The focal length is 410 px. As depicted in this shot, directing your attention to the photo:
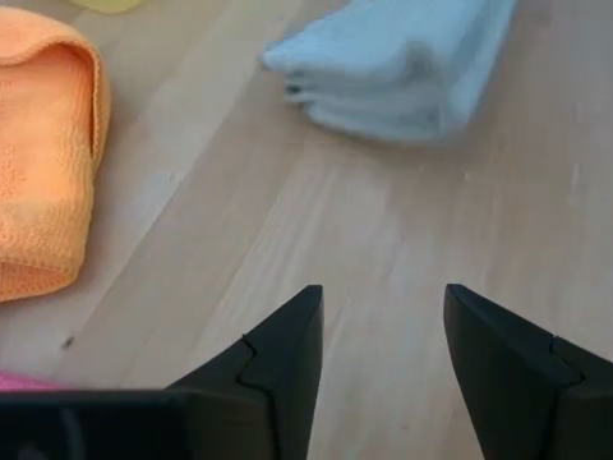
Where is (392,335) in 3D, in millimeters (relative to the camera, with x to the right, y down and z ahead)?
(31, 38, 146)

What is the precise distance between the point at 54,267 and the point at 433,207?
15.3 cm

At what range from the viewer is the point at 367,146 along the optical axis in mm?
191

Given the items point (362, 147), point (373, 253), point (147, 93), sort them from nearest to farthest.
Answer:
point (373, 253) → point (362, 147) → point (147, 93)

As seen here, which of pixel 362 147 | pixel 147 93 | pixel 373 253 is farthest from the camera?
pixel 147 93

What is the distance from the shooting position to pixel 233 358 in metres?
0.07

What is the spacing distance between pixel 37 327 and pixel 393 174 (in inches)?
6.23

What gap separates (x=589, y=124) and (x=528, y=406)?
6.47 inches

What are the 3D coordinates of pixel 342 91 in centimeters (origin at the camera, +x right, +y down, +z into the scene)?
(1.7, -6.1, 18.3)

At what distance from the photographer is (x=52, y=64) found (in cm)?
20.7

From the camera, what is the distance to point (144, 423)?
0.121 feet

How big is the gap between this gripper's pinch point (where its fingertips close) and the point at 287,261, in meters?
0.07

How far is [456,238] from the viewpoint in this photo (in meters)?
0.16

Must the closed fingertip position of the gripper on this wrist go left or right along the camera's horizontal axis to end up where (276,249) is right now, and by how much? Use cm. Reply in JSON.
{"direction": "left", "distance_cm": 3.3}

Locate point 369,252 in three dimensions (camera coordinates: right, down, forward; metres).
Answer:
(0.026, 0.009, 0.164)

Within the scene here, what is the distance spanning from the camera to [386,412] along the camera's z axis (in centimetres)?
13.5

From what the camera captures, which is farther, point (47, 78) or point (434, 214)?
point (47, 78)

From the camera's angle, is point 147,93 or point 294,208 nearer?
point 294,208

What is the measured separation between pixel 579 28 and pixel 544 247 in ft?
0.45

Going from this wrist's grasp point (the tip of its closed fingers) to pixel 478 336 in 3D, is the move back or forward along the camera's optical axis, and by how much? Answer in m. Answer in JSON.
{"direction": "back", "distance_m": 0.026}

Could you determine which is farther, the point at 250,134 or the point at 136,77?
the point at 136,77

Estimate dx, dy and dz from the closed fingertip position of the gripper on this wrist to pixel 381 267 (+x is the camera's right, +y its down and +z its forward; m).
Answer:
(0.008, -0.005, 0.052)

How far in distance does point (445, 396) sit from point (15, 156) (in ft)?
0.65

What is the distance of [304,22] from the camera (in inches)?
9.55

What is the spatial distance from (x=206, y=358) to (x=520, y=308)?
0.12m

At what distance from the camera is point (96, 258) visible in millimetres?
185

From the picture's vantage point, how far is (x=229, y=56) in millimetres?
239
